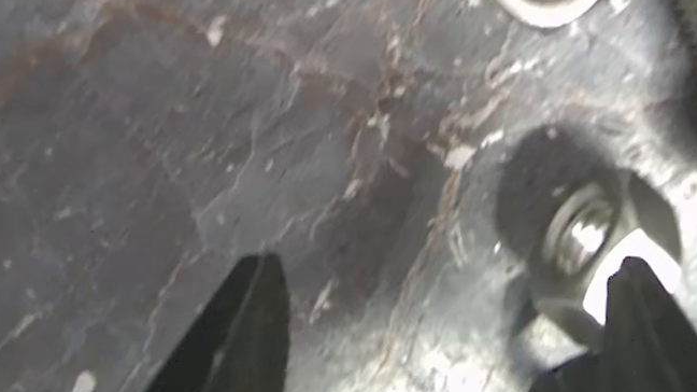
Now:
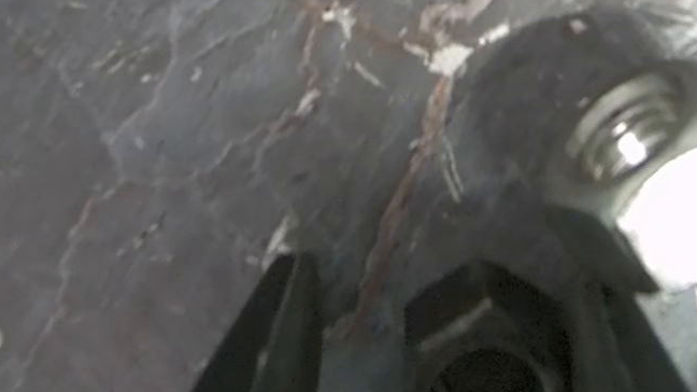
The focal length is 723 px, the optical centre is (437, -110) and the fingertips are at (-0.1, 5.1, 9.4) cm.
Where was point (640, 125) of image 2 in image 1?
[593, 219]
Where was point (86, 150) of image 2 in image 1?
[179, 224]
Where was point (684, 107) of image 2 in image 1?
[617, 208]
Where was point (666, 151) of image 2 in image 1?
[610, 240]
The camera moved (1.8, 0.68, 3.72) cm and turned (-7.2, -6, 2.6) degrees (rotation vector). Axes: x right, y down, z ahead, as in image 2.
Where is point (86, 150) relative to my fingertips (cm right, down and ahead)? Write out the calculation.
Same point in image 1: (179, 224)
Lens distortion: small
Corrected for the turn = (179, 224) rotated by (7.2, 6, -2.6) degrees = (284, 120)
Disparity in x = 284 - 86 = 198 px
Pixels from centre = 284 - 437 = -153 px
Depth = (focal length * move right - pixels from centre * move ahead) / disparity = (723 * 1.8 - (-153) * 3.72) / 198 = (1301.4 - (-569.16)) / 198 = 1870.56 / 198 = 9.4 cm
Right of the camera ~ -4.6 cm
Down from the camera ~ 3.2 cm
From the fingertips = (right, down, depth) - fingertips = (-4.6, 3.2, 9.4) - (-0.1, 5.1, 9.4) = (-4.5, -1.9, 0.0) cm
Would the fingertips close on that exact spot? maybe
